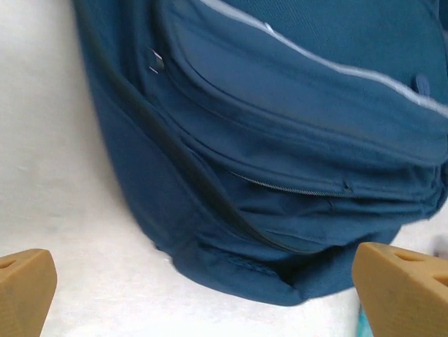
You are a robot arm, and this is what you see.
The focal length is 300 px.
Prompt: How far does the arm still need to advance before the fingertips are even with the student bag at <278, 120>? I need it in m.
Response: 0.084 metres

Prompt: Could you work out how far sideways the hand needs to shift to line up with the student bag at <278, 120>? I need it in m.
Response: right 0.042 metres

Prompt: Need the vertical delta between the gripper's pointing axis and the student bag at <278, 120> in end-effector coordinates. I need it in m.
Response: up 0.015 metres

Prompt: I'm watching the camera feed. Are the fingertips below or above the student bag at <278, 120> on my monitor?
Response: below

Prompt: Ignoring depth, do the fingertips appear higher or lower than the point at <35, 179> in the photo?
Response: lower

